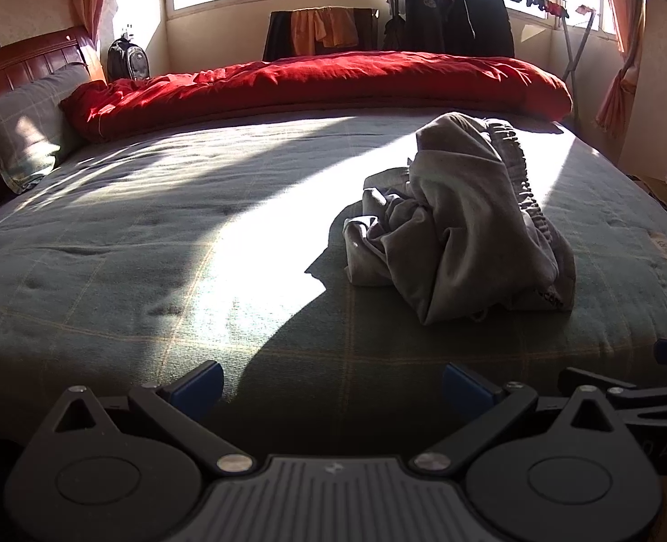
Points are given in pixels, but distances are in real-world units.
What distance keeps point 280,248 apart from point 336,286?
0.088 meters

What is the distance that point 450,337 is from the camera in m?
0.271

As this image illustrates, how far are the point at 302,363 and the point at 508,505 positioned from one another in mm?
226

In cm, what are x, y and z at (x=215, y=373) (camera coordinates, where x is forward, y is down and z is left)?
(12.9, 4.2, 4.9)

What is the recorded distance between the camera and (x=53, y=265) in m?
0.362

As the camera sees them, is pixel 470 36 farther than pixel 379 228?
Yes

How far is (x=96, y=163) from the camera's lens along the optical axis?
0.723 metres

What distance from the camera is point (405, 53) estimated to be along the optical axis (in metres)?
1.049

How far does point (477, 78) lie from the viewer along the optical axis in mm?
820

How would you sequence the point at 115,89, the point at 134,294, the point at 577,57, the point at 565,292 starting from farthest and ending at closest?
the point at 577,57 > the point at 115,89 > the point at 134,294 > the point at 565,292

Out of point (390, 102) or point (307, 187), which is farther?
point (390, 102)

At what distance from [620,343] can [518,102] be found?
2.934 feet

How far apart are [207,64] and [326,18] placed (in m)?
1.132

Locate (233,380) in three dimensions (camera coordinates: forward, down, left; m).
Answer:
(0.245, 0.085, 0.078)

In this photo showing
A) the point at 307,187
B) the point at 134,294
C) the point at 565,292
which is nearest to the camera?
the point at 565,292

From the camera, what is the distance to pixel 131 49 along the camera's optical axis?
135.6 centimetres

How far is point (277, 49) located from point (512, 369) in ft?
6.597

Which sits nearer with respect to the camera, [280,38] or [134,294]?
[134,294]

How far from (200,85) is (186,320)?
92.6 centimetres

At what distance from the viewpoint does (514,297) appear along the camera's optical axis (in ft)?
0.874

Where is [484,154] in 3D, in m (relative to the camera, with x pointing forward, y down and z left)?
(0.254, -0.100, -0.128)

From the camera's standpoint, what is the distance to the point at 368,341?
0.272 m

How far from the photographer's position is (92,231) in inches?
16.79
